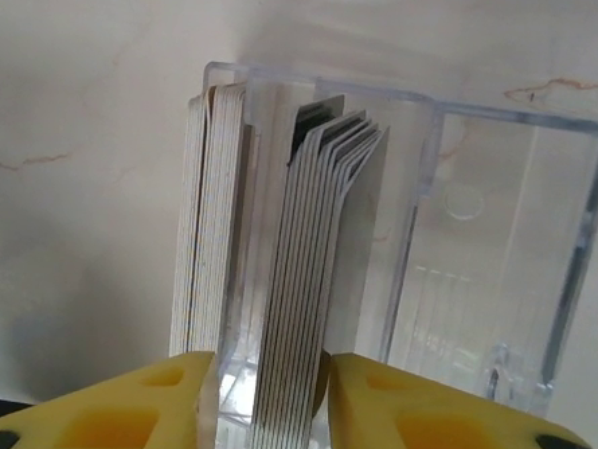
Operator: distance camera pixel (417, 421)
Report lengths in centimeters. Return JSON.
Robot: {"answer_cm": 7.4}
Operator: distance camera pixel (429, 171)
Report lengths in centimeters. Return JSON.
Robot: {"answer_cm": 17.1}
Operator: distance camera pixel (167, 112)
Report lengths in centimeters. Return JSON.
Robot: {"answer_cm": 19.8}
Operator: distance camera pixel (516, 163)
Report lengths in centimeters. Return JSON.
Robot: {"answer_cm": 16.3}
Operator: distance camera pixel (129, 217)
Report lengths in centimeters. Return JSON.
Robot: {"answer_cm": 21.6}
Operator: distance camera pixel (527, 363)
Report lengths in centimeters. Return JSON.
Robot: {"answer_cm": 17.7}
